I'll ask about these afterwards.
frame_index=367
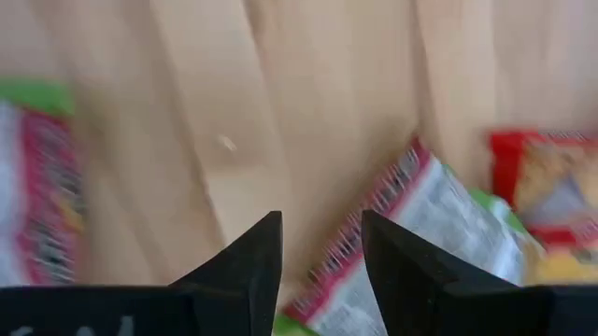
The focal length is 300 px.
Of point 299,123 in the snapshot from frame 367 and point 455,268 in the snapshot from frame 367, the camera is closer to point 455,268 in the snapshot from frame 367.
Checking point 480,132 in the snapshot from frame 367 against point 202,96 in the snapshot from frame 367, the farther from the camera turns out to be point 480,132 in the snapshot from frame 367.
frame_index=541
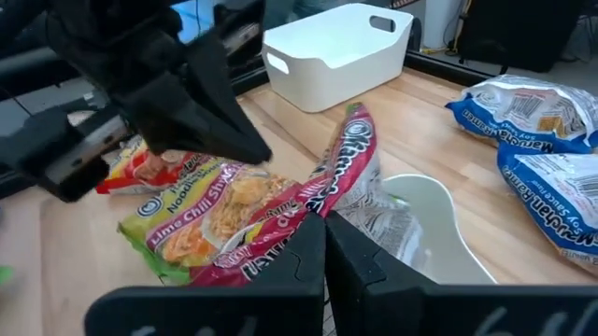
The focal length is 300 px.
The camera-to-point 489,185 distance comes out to 28.4 centimetres.
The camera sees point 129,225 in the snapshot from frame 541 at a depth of 24.9 centimetres.
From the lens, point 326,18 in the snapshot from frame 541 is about 50.1 centimetres away.
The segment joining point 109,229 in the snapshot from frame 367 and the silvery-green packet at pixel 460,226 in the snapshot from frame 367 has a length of 18.6 centimetres.
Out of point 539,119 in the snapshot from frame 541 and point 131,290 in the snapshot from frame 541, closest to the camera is point 131,290 in the snapshot from frame 541.
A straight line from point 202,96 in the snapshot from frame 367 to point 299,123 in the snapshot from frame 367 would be 5.1 centimetres long.
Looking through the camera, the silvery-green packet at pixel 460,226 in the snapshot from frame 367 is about 16.6 centimetres away.
